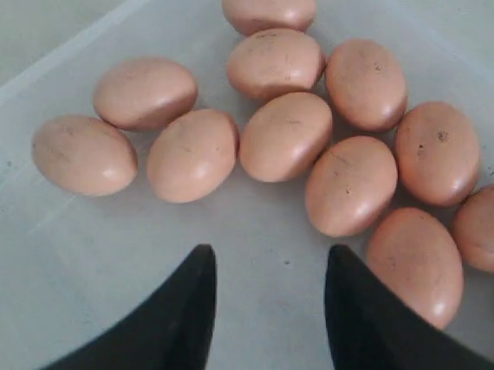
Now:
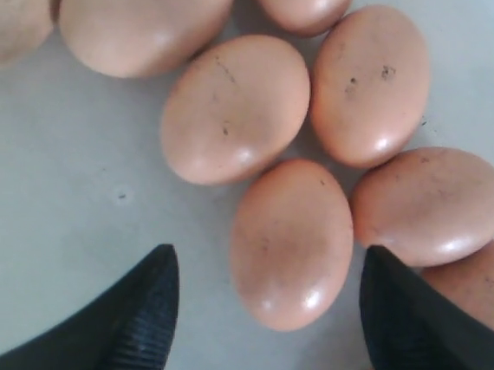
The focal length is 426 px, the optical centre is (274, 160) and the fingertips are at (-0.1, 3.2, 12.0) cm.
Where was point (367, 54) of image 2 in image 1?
[425, 129]
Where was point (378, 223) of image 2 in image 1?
[474, 239]
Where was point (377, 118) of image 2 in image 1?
[446, 166]
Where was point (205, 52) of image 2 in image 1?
[323, 153]
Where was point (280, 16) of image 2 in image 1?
[362, 123]
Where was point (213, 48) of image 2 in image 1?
[327, 151]
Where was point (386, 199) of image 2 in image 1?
[474, 220]
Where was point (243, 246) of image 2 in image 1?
[377, 268]
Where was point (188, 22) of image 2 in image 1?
[311, 139]
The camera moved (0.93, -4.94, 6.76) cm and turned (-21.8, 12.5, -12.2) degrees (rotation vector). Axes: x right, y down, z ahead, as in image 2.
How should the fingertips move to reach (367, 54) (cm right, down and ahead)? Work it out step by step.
In image 1: (425, 129)
Lens distortion: small
With the camera's turn undone = (425, 129) rotated by (21.8, -12.5, 12.2) degrees = (356, -14)
Shift in y = -14 - 54 = -68 px
Pixels from centre = -14 - 160 = -174 px
Depth = (focal length * move down - pixels from centre * move ahead) / shift = (426 * (-4.94) - (-174) * 6.76) / (-68) = (-2104.44 - (-1176.24)) / (-68) = -928.2 / (-68) = 13.7 cm
Right of the camera = (x - centre x) * depth / focal length = (367 - 274) * 13.7 / 426 = 3.0 cm
Down from the camera = (y - centre y) * depth / focal length = (54 - 160) * 13.7 / 426 = -3.4 cm
Offset = (right, down, depth) - fingertips = (3.0, -3.4, 13.7) - (-0.1, 3.2, 12.0) = (3.1, -6.6, 1.7) cm
Between the fingers? no
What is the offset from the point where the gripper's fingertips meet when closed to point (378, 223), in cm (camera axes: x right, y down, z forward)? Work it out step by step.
In image 1: (474, 239)
Lens distortion: small
With the camera's turn undone = (474, 239) rotated by (21.8, -12.5, 12.2) degrees = (365, 104)
Shift in y = 104 - 223 = -119 px
Pixels from centre = 104 - 160 = -56 px
Depth = (focal length * move down - pixels from centre * move ahead) / shift = (426 * (-4.94) - (-56) * 6.76) / (-119) = (-2104.44 - (-378.56)) / (-119) = -1725.88 / (-119) = 14.5 cm
Right of the camera = (x - centre x) * depth / focal length = (378 - 274) * 14.5 / 426 = 3.5 cm
Down from the camera = (y - centre y) * depth / focal length = (223 - 160) * 14.5 / 426 = 2.1 cm
Offset = (right, down, depth) - fingertips = (3.5, 2.1, 14.5) - (-0.1, 3.2, 12.0) = (3.6, -1.1, 2.5) cm
Between the fingers? no
